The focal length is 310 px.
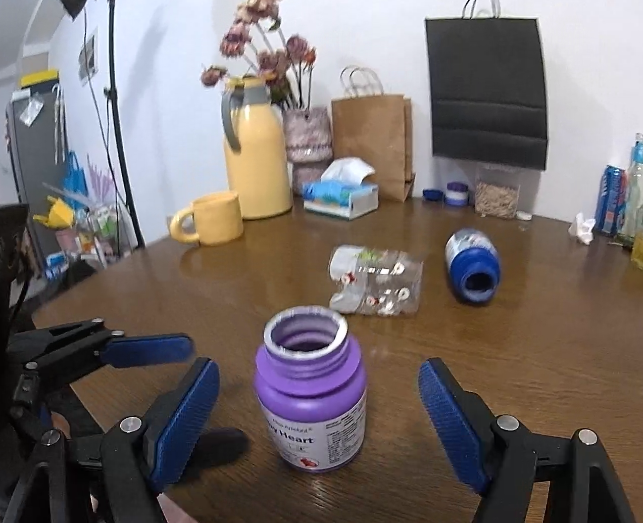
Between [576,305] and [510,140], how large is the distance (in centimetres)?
35.4

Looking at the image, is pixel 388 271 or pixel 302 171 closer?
pixel 388 271

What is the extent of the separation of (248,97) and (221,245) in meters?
0.32

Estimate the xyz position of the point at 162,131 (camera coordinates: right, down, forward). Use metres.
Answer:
(-0.698, -0.583, 1.160)

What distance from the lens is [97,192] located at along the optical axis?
1.72 metres

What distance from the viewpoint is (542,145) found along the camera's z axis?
17.79 inches

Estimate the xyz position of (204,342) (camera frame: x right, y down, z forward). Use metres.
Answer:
(-0.120, 0.082, 0.294)

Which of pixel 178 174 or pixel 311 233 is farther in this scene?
pixel 178 174

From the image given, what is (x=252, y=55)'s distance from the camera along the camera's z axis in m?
0.81

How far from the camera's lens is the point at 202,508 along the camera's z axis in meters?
0.14

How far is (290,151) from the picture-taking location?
761 mm

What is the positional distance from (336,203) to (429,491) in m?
0.54

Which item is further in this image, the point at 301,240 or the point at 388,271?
the point at 301,240

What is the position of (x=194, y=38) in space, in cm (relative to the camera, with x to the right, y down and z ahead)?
(-47.7, -85.3, 87.9)

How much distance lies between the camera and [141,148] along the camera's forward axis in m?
1.29

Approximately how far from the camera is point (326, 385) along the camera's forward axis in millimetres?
136

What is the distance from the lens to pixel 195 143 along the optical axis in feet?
3.58

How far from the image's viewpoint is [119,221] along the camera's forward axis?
1628 mm

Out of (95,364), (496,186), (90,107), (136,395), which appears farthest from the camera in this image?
(90,107)

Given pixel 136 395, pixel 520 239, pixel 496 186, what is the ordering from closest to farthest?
pixel 136 395
pixel 520 239
pixel 496 186

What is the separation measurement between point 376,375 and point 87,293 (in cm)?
46.5

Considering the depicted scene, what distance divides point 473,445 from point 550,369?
23.7 centimetres

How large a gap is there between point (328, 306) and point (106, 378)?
10.00 inches
